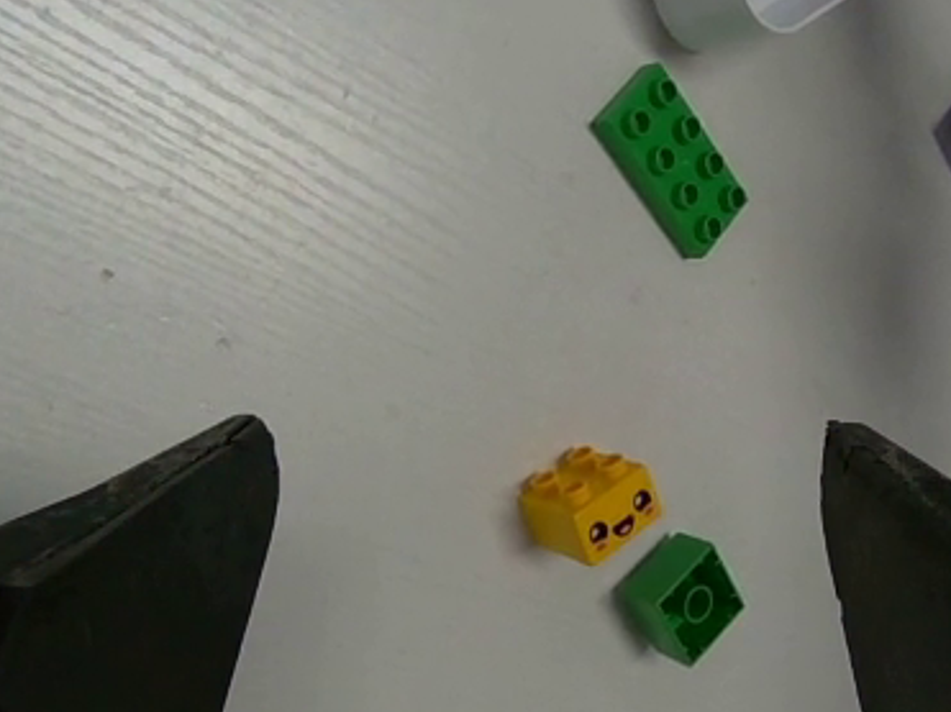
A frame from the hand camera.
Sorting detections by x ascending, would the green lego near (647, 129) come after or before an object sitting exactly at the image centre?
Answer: after
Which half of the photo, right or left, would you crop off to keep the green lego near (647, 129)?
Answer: left
